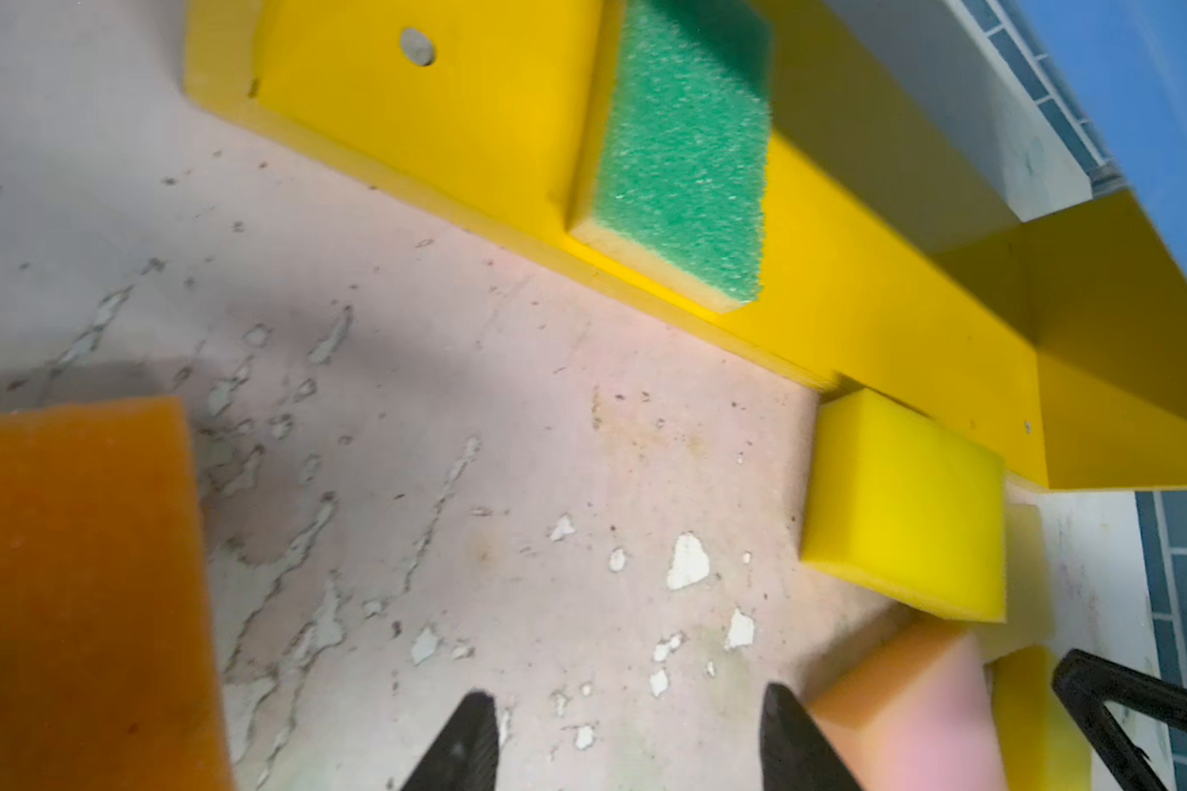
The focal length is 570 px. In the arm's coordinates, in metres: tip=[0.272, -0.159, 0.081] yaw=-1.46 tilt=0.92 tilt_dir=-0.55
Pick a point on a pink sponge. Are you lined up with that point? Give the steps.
Pink sponge: at (904, 718)
Where the gripper would land if lowered vertically: (437, 641)
Gap right in the picture ≈ 0.176 m
Gap up in the picture ≈ -0.044 m
Picture right, in the arm's axes = (cos(yaw), sin(yaw)) = (cos(-1.46), sin(-1.46)) = (0.111, -0.994)
Picture up, in the arm's axes = (-sin(yaw), cos(yaw)) = (0.994, 0.111)
Move = gap right × picture right + gap up × picture up = 0.176 × (0.111, -0.994) + (-0.044) × (0.994, 0.111) = (-0.024, -0.180) m
Goal = tip + move = (0.272, -0.159) + (-0.024, -0.180) = (0.248, -0.339) m
Length of the move = √((-0.024)² + (-0.180)²) = 0.182 m
Lined up (within 0.02 m)? 0.182 ≥ 0.02, so no
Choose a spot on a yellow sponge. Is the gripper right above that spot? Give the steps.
Yellow sponge: at (904, 515)
Where the gripper would land if lowered vertically: (437, 641)
Gap right in the picture ≈ 0.176 m
Gap up in the picture ≈ 0.029 m
Picture right, in the arm's axes = (cos(yaw), sin(yaw)) = (cos(-1.46), sin(-1.46)) = (0.111, -0.994)
Picture up, in the arm's axes = (-sin(yaw), cos(yaw)) = (0.994, 0.111)
Move = gap right × picture right + gap up × picture up = 0.176 × (0.111, -0.994) + 0.029 × (0.994, 0.111) = (0.048, -0.172) m
Goal = tip + move = (0.272, -0.159) + (0.048, -0.172) = (0.320, -0.331) m
Length of the move = √(0.048² + (-0.172)²) = 0.179 m
Lined up (within 0.02 m)? 0.179 ≥ 0.02, so no
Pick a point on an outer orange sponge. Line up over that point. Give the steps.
Outer orange sponge: at (22, 679)
Where the gripper would land if lowered vertically: (437, 641)
Gap right in the picture ≈ -0.078 m
Gap up in the picture ≈ 0.006 m, after correcting for the viewing angle (in raw pixels, the point is below the landing spot)
Picture right, in the arm's axes = (cos(yaw), sin(yaw)) = (cos(-1.46), sin(-1.46)) = (0.111, -0.994)
Picture up, in the arm's axes = (-sin(yaw), cos(yaw)) = (0.994, 0.111)
Move = gap right × picture right + gap up × picture up = -0.078 × (0.111, -0.994) + 0.006 × (0.994, 0.111) = (-0.003, 0.078) m
Goal = tip + move = (0.272, -0.159) + (-0.003, 0.078) = (0.269, -0.081) m
Length of the move = √((-0.003)² + 0.078²) = 0.078 m
Lined up already (within 0.02 m)? 0.078 ≥ 0.02, so no
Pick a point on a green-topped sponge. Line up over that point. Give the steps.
Green-topped sponge: at (671, 177)
Where the gripper would land if lowered vertically: (437, 641)
Gap right in the picture ≈ 0.053 m
Gap up in the picture ≈ 0.128 m
Picture right, in the arm's axes = (cos(yaw), sin(yaw)) = (cos(-1.46), sin(-1.46)) = (0.111, -0.994)
Picture up, in the arm's axes = (-sin(yaw), cos(yaw)) = (0.994, 0.111)
Move = gap right × picture right + gap up × picture up = 0.053 × (0.111, -0.994) + 0.128 × (0.994, 0.111) = (0.133, -0.038) m
Goal = tip + move = (0.272, -0.159) + (0.133, -0.038) = (0.405, -0.197) m
Length of the move = √(0.133² + (-0.038)²) = 0.138 m
Lined up already (within 0.02 m)? 0.138 ≥ 0.02, so no
